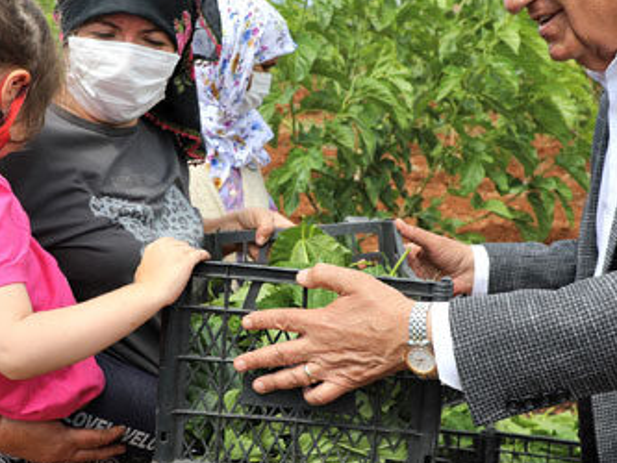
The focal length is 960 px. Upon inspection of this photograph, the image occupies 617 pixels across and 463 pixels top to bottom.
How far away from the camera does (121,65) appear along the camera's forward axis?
1.96 metres

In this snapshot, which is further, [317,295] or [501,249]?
[501,249]

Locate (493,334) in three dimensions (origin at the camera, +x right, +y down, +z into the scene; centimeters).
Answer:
(28, 16, 148)

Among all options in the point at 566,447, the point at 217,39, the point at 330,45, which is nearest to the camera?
the point at 217,39

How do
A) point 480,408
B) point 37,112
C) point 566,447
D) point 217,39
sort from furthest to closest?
point 566,447
point 217,39
point 37,112
point 480,408

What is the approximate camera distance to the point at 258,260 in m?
2.27

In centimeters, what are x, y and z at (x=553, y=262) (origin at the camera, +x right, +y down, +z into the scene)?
(57, 7, 228)

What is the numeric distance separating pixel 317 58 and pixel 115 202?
7.56ft

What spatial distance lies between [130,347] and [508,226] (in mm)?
6815

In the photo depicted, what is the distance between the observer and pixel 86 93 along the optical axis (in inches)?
77.4

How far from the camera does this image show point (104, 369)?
6.12ft

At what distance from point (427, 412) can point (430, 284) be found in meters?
0.22

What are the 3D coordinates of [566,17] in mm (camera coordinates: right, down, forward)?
(463, -385, 1726)

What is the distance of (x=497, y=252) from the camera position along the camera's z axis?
2.32 m

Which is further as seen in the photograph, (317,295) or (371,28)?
(371,28)

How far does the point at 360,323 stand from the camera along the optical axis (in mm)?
1535

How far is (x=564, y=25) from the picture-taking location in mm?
1739

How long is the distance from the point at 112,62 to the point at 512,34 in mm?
2329

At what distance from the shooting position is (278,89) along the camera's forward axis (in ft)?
14.2

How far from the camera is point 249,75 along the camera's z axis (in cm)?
370

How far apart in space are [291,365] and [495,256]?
2.82ft

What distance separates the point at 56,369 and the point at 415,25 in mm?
3030

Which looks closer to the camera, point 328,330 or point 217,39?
point 328,330
